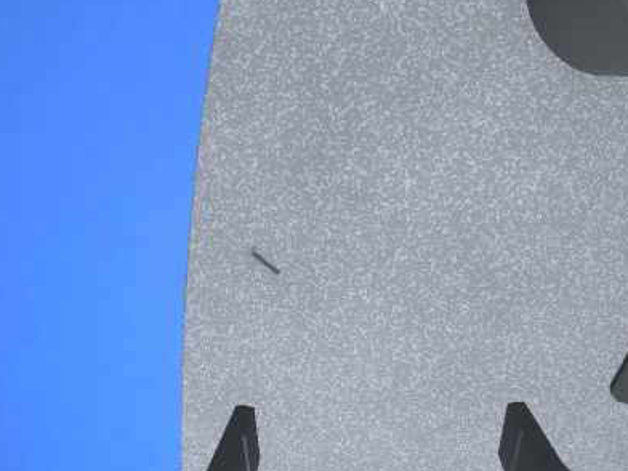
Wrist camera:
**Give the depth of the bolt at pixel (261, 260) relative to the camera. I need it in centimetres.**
24.8 centimetres

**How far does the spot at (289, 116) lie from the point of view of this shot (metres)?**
0.230 metres

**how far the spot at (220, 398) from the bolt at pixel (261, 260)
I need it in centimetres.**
9.4 centimetres

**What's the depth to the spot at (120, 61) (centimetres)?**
105.0 centimetres

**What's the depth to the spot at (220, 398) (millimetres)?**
281 millimetres

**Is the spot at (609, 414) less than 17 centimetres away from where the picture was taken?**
No

